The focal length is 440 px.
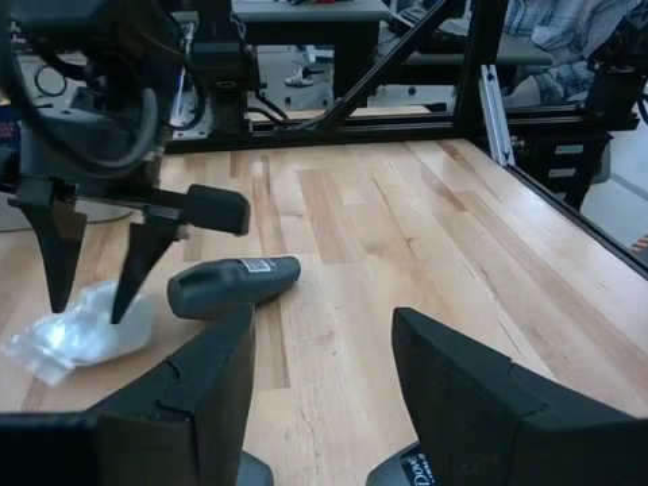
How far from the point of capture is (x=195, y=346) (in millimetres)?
79

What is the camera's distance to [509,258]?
1.372ft

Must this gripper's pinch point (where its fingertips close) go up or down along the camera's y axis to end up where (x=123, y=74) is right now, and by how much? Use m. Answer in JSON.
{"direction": "up", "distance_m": 0.121}

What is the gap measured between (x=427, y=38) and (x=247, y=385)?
2.013ft

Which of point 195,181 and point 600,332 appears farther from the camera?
point 195,181

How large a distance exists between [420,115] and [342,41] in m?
0.296

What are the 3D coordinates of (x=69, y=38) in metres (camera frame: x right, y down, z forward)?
(-0.128, -0.103, 0.209)

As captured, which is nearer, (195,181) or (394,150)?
(195,181)

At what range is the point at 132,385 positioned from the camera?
0.064 m

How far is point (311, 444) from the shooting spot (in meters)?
0.251

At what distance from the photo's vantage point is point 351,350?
1.033 ft

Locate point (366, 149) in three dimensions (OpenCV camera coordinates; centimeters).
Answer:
(6.0, -13.7, 64.8)

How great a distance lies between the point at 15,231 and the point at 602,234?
0.605 metres

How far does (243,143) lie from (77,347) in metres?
0.423

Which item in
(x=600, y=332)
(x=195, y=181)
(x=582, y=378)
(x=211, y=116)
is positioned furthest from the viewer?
(x=211, y=116)

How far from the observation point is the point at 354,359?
30.7 cm

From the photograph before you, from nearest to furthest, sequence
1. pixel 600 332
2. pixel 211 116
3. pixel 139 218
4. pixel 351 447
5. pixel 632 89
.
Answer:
pixel 351 447 < pixel 600 332 < pixel 139 218 < pixel 211 116 < pixel 632 89

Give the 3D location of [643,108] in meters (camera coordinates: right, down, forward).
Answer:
(0.514, -0.217, 0.753)

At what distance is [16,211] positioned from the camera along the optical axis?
16.61 inches

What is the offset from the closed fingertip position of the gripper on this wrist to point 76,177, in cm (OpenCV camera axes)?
(-14.6, -5.9, 13.5)

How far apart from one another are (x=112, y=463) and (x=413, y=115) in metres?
0.738

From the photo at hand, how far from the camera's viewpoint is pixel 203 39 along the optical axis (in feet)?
1.773

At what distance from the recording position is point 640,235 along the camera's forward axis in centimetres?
212.4

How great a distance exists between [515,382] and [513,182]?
0.539 metres

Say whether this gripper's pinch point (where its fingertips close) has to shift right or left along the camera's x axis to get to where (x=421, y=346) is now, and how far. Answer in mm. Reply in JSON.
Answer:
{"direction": "right", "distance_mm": 19}

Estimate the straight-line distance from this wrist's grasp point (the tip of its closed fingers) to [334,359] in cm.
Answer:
20.6
